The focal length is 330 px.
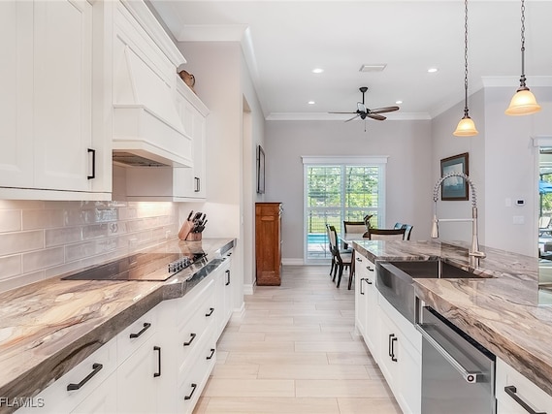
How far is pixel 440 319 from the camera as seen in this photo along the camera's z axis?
134 cm

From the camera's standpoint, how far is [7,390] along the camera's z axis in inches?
26.8

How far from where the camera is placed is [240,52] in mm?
3533

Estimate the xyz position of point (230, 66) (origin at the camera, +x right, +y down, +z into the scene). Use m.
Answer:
(-0.48, -1.50, 3.52)

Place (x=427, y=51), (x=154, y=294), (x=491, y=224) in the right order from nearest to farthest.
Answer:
(x=154, y=294) < (x=427, y=51) < (x=491, y=224)

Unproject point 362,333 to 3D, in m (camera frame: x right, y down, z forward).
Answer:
(0.75, 1.10, 2.83)

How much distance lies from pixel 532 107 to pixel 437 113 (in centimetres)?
425

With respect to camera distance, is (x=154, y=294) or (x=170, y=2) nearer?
(x=154, y=294)

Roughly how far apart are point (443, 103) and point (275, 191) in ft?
11.7

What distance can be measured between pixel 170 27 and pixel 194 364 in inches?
123

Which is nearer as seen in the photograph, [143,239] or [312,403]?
[312,403]

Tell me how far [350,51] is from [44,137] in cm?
360

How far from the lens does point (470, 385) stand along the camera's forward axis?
1110 millimetres

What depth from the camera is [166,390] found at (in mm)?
1537

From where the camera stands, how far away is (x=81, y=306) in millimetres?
1183

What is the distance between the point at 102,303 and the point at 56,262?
66 centimetres

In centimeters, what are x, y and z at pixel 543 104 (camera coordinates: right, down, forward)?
(397, -152, 472)

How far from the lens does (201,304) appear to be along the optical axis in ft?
6.77

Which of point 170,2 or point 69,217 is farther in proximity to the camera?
point 170,2

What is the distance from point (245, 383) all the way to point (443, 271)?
5.22 feet

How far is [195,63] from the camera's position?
11.6ft

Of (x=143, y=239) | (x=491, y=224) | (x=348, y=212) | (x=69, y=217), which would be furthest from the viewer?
(x=348, y=212)

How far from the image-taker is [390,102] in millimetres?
5965
